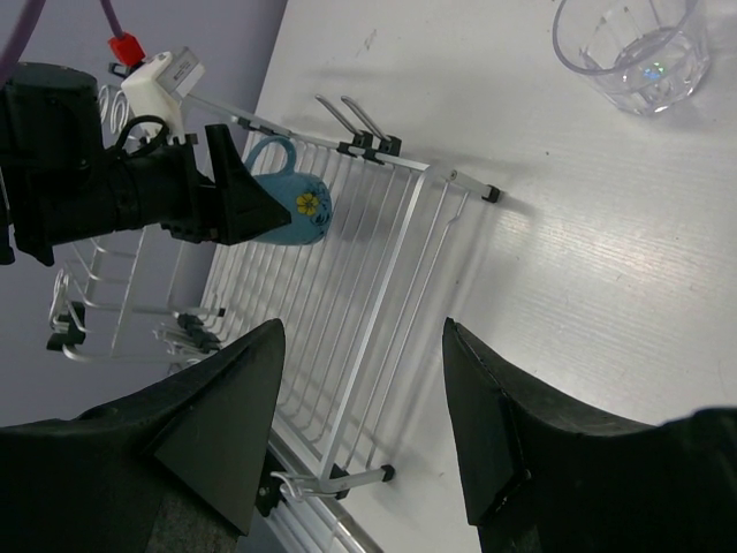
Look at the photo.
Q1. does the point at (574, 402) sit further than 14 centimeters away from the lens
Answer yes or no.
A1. No.

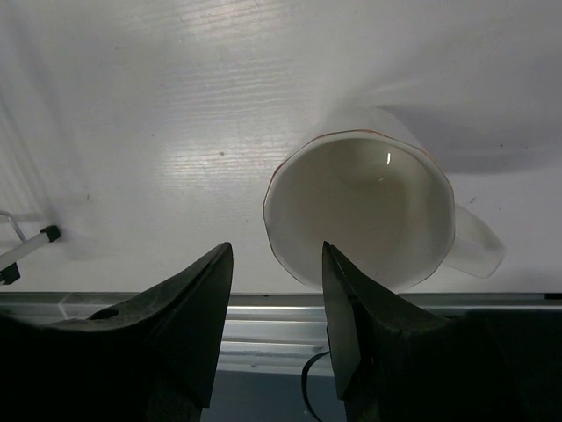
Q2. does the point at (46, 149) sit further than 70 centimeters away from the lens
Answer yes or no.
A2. No.

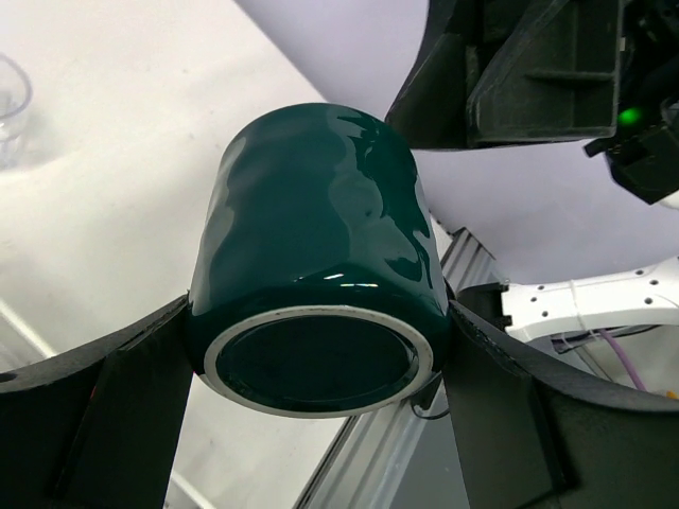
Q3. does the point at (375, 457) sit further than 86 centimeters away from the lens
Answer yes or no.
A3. No.

